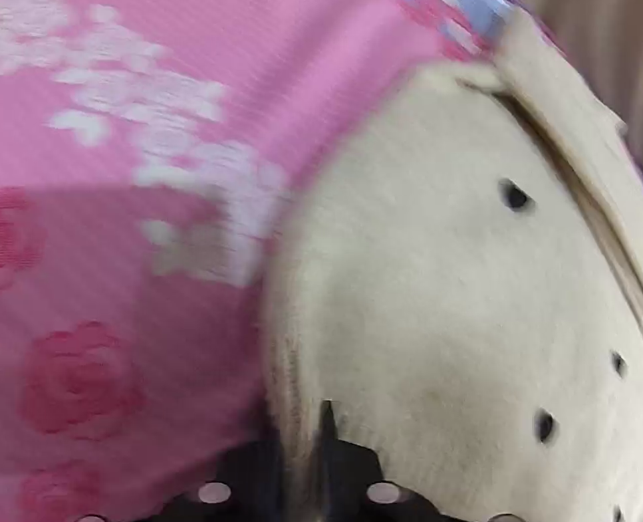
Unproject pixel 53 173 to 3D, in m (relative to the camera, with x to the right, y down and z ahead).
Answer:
(-0.101, -0.037, 0.131)

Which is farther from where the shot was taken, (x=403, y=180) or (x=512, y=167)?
(x=512, y=167)

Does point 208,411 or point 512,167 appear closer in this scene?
point 208,411

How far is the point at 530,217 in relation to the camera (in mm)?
214

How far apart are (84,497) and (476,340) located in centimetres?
16.3

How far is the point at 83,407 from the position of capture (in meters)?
0.111

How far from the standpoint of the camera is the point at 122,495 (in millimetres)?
106

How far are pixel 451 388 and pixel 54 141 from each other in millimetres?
188

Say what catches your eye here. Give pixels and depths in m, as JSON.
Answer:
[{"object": "pink rose-print bedspread", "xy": [36, 143], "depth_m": 0.131}, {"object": "cream knit sweater", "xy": [468, 309], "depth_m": 0.168}]

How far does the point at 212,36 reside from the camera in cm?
18.6

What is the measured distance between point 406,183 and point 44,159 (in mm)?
151

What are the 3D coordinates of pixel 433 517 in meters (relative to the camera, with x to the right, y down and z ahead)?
(0.023, 0.049, 0.067)

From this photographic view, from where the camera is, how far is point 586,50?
0.427 metres

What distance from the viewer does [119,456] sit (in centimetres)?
11.0

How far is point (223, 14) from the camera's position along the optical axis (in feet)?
0.640

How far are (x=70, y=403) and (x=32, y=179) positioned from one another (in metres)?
0.085

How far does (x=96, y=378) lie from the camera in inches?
4.59

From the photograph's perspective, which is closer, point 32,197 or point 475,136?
point 32,197
